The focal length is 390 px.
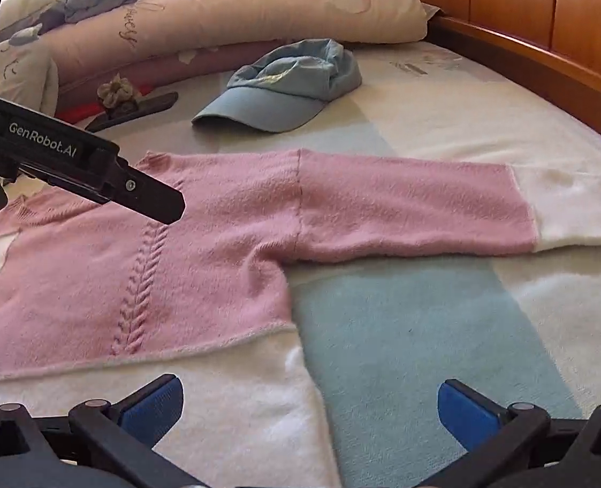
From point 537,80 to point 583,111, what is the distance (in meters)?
0.115

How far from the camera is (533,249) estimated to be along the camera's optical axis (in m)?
0.239

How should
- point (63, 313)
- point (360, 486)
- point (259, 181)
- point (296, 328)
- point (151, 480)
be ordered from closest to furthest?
1. point (151, 480)
2. point (360, 486)
3. point (296, 328)
4. point (63, 313)
5. point (259, 181)

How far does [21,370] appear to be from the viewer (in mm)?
210

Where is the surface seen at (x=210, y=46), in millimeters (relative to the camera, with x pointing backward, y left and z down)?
(-694, 175, -387)

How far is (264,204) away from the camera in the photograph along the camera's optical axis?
0.311 m

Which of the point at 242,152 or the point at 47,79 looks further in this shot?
the point at 47,79

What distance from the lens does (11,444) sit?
65 millimetres

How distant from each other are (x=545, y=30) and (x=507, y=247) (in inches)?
20.07

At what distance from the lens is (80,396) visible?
194 millimetres

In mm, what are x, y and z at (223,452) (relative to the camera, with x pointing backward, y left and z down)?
(-164, 36, 95)

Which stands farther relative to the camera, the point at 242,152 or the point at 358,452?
the point at 242,152

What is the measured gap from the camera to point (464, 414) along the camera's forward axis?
4.10 inches

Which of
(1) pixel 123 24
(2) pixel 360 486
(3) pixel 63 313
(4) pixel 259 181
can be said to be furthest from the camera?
(1) pixel 123 24

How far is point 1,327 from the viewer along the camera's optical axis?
24.5 cm

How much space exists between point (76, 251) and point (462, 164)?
34.8 cm

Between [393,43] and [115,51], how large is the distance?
58.0 centimetres

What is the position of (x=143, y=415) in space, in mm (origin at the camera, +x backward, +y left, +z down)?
(-98, 45, 47)

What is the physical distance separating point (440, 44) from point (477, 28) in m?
0.166

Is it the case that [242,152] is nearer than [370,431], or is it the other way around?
[370,431]

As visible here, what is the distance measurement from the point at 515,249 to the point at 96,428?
0.257m

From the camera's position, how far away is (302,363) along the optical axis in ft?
0.623

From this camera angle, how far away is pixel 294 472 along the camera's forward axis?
0.496ft
